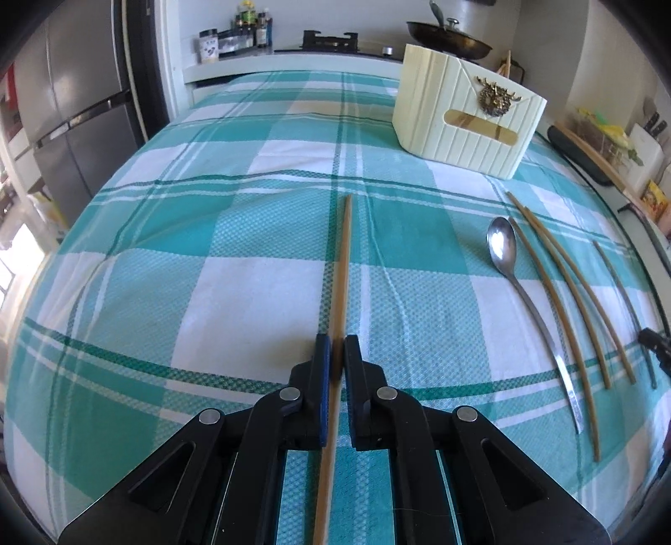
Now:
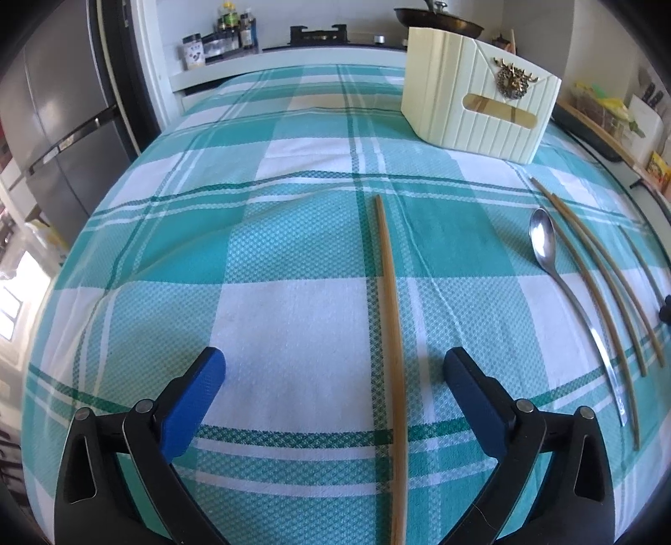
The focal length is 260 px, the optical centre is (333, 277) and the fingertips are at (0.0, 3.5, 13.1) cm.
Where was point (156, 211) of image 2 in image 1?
[158, 192]
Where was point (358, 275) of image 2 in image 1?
[319, 259]
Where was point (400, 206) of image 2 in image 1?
[368, 206]
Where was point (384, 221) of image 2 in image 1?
[349, 217]
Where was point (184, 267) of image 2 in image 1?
[176, 241]
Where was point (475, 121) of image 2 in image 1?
[455, 135]
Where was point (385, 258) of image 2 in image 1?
[344, 247]
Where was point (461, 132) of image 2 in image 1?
[441, 145]
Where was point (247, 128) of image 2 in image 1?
[247, 127]
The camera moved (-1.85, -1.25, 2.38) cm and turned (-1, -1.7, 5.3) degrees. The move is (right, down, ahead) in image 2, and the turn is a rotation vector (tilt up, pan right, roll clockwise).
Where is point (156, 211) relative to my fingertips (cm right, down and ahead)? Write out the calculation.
Same point in image 1: (158, 192)
Lens distortion: too large to triangulate
Depth by eye ≈ 17.4 cm
Right of the camera ≈ -14.7 cm
Down from the camera ≈ -5.5 cm
Offset = (right, down, depth) − fingertips = (-14.7, -5.5, 17.4) − (0.0, 3.5, 13.1) = (-14.7, -9.0, 4.3) cm
Between the fingers? no
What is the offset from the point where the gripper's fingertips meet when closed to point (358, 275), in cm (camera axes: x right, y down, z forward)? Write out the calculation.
Same point in image 1: (319, 259)
Lens distortion: small
With the camera's turn undone = (319, 259) rotated by (1, 1.7, -5.3) degrees = (325, 255)
Parallax in x = 325 − 358 = -33 px
Pixels from centre = 325 − 333 = -8 px
Depth = (focal length × move right − pixels from centre × move ahead) ÷ parallax = (260 × (-1.85) − (-8) × 2.38) ÷ (-33) = (-481 − (-19.04)) ÷ (-33) = -461.96 ÷ (-33) = 14.0 cm
Right of the camera = (x − centre x) × depth ÷ focal length = (358 − 333) × 14.0 ÷ 260 = 1.3 cm
Down from the camera = (y − centre y) × depth ÷ focal length = (275 − 277) × 14.0 ÷ 260 = -0.1 cm
Offset = (right, down, depth) − fingertips = (1.3, -0.1, 14.0) − (0.0, 3.5, 13.1) = (1.3, -3.6, 0.9) cm
Between the fingers? no
